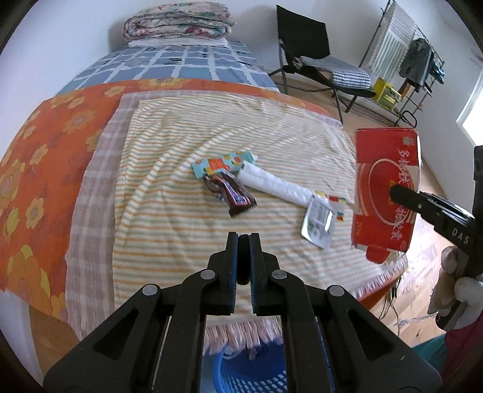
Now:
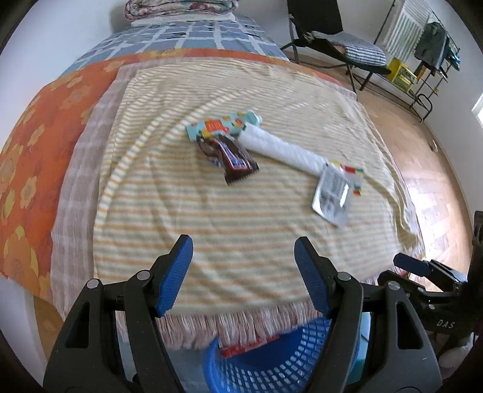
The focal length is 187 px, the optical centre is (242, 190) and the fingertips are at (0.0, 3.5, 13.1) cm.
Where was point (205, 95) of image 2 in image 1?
[206, 132]
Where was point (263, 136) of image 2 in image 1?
[260, 174]
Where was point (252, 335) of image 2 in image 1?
[257, 340]
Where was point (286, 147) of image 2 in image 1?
[279, 184]
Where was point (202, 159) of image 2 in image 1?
[207, 195]
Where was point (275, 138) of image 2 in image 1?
[270, 175]
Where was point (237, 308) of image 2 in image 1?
[243, 318]
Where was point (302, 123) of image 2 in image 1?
[292, 158]
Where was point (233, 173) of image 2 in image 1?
[236, 208]
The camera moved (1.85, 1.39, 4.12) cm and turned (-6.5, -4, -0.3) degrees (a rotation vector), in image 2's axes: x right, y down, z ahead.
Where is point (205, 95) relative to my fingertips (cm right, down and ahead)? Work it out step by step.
Match in image 1: (206, 132)
Lens distortion: too large to triangulate
Depth by eye ≈ 28.2 cm
Right of the camera ≈ -6.2 cm
Down from the camera ≈ -16.0 cm
From the fingertips = (right, down, depth) - fingertips = (-6.2, -16.0, 28.2) - (0.0, 3.5, 13.1) = (-6.2, -19.5, 15.1) cm
Is that point where the fingertips would close? no
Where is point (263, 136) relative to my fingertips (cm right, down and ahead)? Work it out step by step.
Match in image 1: (260, 174)
Lens distortion: too large to triangulate
Depth by eye ≈ 23.7 cm
Right of the camera ≈ 2.8 cm
Down from the camera ≈ -7.1 cm
From the fingertips = (right, down, depth) - fingertips = (2.8, -7.1, 23.7) - (0.0, 3.5, 13.1) = (2.8, -10.6, 10.6) cm
Is that point where the fingertips would close? no
